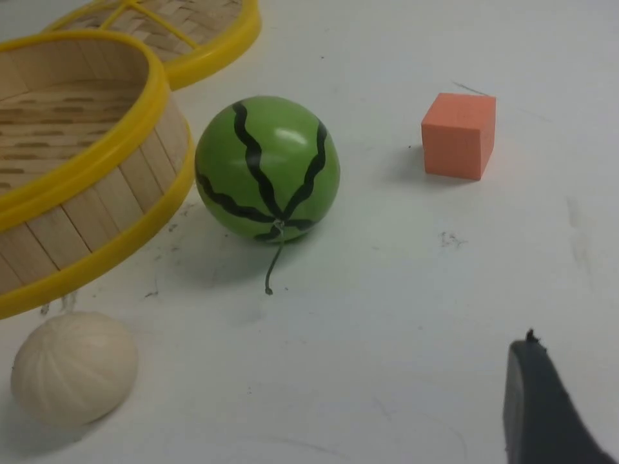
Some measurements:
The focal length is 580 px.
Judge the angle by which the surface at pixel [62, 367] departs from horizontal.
42°
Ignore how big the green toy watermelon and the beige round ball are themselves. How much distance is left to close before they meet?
2.7 in
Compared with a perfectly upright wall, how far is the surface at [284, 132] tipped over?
55°
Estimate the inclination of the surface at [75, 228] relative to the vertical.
5°
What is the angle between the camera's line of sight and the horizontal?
42°
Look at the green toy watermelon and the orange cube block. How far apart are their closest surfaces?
2.2 in
